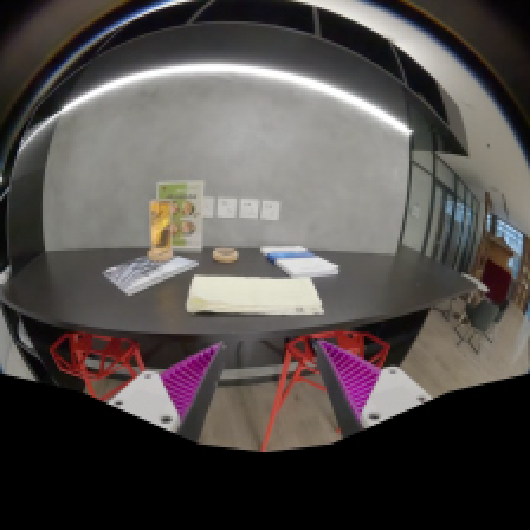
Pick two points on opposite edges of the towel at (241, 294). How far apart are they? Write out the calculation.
True size ≈ 34.6 cm
Endpoints: (190, 293), (318, 296)
Size in the image = √((318 − 190)² + (296 − 293)²) = 128 px
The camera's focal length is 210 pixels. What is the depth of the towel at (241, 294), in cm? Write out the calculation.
Distance from the camera = focal length × true size ÷ size in the image = 210 × 34.6 ÷ 128 = 56.8 cm
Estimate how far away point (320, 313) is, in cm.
52.0
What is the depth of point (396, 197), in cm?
111.9
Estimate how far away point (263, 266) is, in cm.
80.2
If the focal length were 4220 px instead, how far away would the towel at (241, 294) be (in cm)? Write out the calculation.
Distance from the camera = focal length × true size ÷ size in the image = 4220 × 34.6 ÷ 128 = 1140.7 cm
